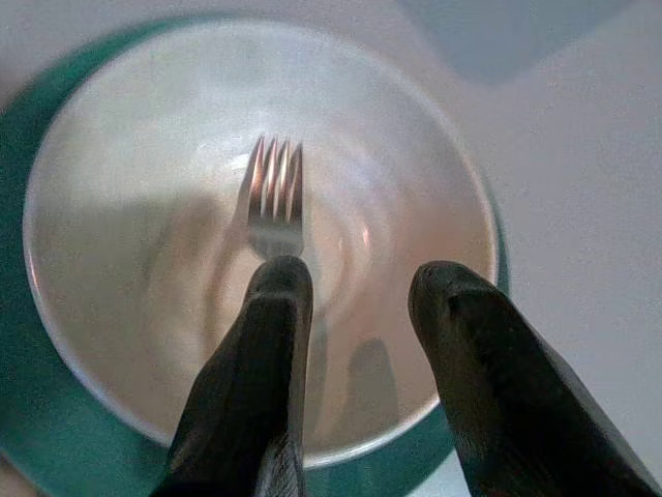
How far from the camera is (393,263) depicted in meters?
0.159

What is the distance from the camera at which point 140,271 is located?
0.463 feet

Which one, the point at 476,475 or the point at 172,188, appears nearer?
the point at 476,475

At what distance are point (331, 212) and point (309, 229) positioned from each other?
11 mm

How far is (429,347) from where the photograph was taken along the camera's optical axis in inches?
3.59

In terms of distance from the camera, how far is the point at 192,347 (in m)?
0.143

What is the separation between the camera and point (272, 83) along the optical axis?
0.146 m

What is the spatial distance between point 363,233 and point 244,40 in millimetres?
80

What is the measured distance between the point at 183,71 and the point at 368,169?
0.238ft

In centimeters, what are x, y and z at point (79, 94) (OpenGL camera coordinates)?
(-7.1, 4.2, -11.6)

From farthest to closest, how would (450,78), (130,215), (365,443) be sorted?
1. (450,78)
2. (130,215)
3. (365,443)

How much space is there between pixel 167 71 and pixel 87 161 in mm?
37

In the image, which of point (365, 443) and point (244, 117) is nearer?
point (365, 443)

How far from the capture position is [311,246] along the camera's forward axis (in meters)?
0.168

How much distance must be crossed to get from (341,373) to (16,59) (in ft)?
0.604

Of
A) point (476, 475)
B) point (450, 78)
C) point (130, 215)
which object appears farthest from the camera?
point (450, 78)

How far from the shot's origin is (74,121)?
0.382 ft

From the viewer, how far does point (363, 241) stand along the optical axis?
0.544 feet

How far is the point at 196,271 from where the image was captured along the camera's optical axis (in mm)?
154

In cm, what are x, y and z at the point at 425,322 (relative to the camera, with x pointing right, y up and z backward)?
(2.0, -1.7, -9.1)

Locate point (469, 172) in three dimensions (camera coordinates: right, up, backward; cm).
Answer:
(4.6, 2.4, -13.9)

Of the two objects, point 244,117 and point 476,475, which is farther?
point 244,117
